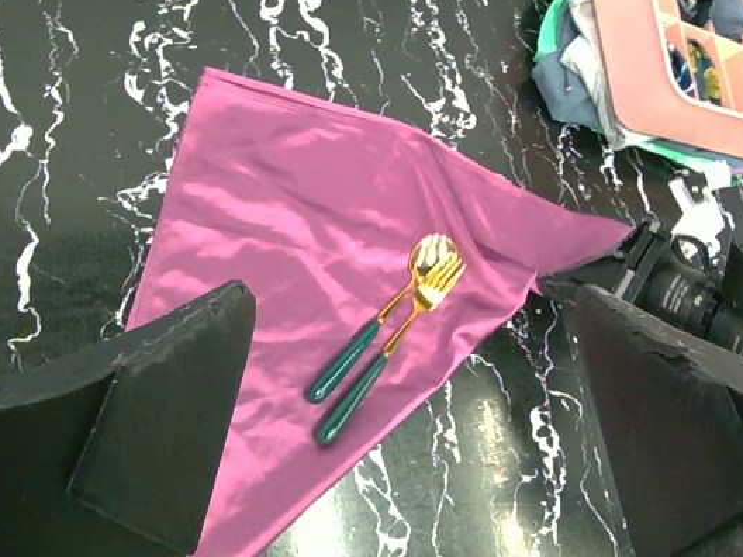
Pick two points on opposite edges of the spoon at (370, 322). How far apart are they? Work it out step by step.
Actual size ≈ 18.7 cm
Edge pixels: (305, 397), (445, 237)
Apparent size = √((445 - 305)² + (397 - 237)²) = 213 px
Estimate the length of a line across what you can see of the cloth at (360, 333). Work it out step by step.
Actual size ≈ 33.7 cm
Edge pixels: (310, 502), (421, 130)
Apparent size = √((421 - 310)² + (502 - 130)²) = 388 px
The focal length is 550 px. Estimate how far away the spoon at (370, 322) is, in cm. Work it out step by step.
Depth = focal length × actual size / apparent size = 550 × 18.7 / 213 = 48.3 cm
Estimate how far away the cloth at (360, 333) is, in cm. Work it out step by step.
Depth = focal length × actual size / apparent size = 550 × 33.7 / 388 = 47.8 cm
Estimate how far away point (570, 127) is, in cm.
64.0
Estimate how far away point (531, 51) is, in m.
0.658
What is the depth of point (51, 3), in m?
0.442
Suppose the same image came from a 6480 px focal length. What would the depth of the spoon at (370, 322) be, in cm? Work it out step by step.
Depth = focal length × actual size / apparent size = 6480 × 18.7 / 213 = 568.9 cm
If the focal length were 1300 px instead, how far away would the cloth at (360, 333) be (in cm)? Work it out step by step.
Depth = focal length × actual size / apparent size = 1300 × 33.7 / 388 = 112.9 cm
